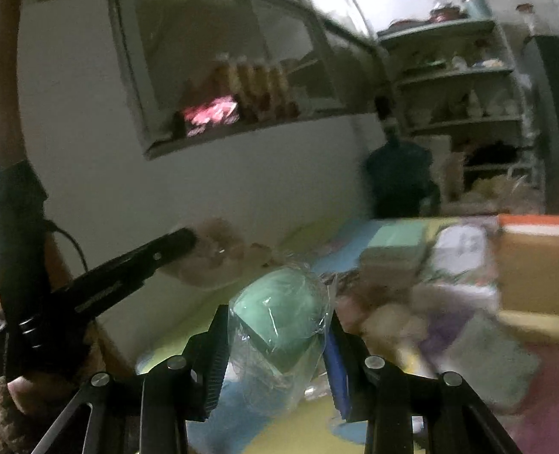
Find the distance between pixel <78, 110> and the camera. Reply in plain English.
Its depth is about 27.7 cm.
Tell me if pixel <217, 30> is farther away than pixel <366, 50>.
nope
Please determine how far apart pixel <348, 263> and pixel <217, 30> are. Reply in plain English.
Somewhere around 69.4 cm.
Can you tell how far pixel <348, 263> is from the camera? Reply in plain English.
Roughly 39.8 cm.
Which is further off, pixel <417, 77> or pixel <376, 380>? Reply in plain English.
My answer is pixel <417, 77>.
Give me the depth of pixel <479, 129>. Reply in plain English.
Maybe 149.4 cm.
